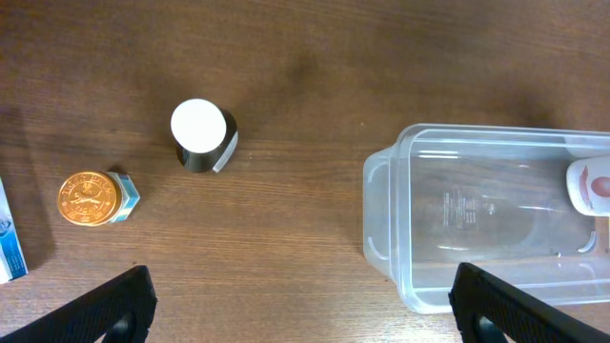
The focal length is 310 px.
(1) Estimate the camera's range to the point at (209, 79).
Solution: 29.0 cm
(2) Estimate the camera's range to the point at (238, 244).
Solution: 28.4 cm
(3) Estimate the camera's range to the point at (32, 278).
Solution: 25.0 cm
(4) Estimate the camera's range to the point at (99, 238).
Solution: 26.1 cm
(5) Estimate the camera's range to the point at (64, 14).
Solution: 26.9 cm
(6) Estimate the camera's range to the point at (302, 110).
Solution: 30.5 cm
